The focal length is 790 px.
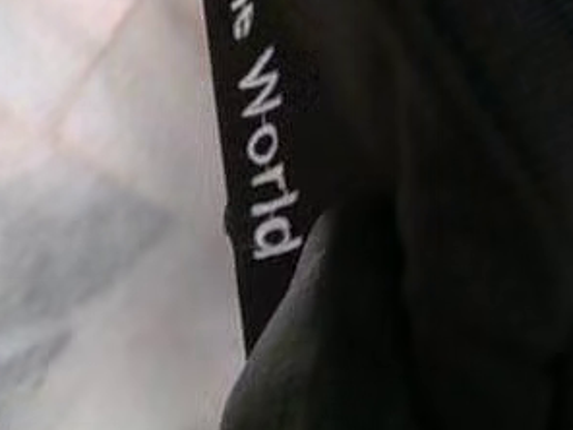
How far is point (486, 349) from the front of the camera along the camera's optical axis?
0.199 feet

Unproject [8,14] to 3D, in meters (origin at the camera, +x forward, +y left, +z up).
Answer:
(0.689, 0.243, 0.175)

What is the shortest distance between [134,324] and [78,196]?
0.119 meters

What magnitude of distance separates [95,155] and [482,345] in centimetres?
64.2

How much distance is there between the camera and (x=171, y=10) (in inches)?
26.77

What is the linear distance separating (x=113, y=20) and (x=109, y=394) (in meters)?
0.318

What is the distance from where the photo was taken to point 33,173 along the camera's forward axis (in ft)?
2.221

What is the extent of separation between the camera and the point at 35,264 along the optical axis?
67.0cm

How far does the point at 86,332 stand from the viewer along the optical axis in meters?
0.663

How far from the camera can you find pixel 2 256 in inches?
26.48

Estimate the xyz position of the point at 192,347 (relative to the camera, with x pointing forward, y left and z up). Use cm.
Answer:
(65.7, 7.8, -11.0)

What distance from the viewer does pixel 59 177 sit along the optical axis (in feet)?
2.216

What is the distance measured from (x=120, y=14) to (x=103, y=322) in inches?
10.43

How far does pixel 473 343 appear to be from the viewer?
6.1 centimetres

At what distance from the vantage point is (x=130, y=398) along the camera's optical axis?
0.657m

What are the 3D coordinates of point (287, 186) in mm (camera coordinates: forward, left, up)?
(127, 0, 5)

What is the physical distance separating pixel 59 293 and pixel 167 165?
5.52 inches

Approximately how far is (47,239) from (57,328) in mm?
75
